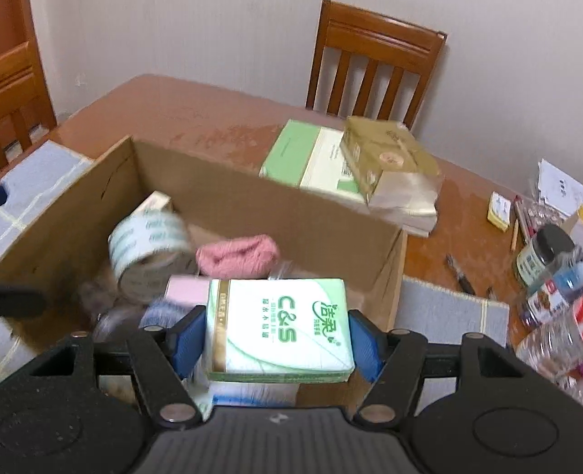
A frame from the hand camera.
Need to know how much deeper the point at (139, 118) is than the point at (360, 139).
A. 56.8 centimeters
B. 123.7 centimeters
C. 12.0 centimeters
D. 26.1 centimeters

C.

Work out how much farther the point at (70, 18) lies from the camera than the point at (14, 252) does.
A. 99.4 centimeters
B. 228.1 centimeters
C. 150.5 centimeters
D. 65.6 centimeters

A.

how far is it the point at (331, 74) to the point at (16, 361)
A. 213.3 centimeters
B. 111.2 centimeters
C. 30.2 centimeters
D. 58.0 centimeters

B.

Does the point at (16, 361) or the point at (331, 74) sit farther from the camera?
A. the point at (331, 74)
B. the point at (16, 361)

A.

Is the point at (121, 160) nearer than 60 centimeters to the camera or not?
A. Yes
B. No

A.

If you measured straight from the point at (70, 18) to the point at (121, 160) with a ruler, what would you get?
A. 280.4 centimeters
B. 169.5 centimeters

B.

